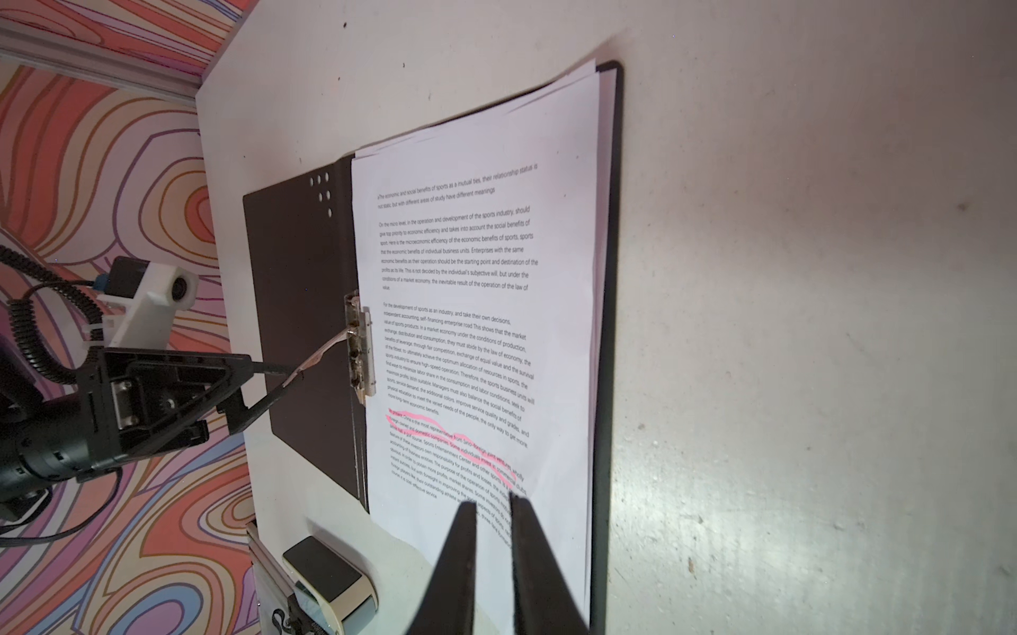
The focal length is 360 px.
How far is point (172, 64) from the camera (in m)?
0.546
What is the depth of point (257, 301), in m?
0.482
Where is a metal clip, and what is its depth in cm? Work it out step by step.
Location: (358, 316)
Edge pixels: (356, 291), (364, 404)
Apparent size = sqrt((364 - 356)**2 + (404 - 291)**2) = 113 px
True size ~ 9.8 cm
Depth = focal length * true size / apparent size = 360 * 9.8 / 113 = 31.2 cm
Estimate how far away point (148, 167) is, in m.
0.566
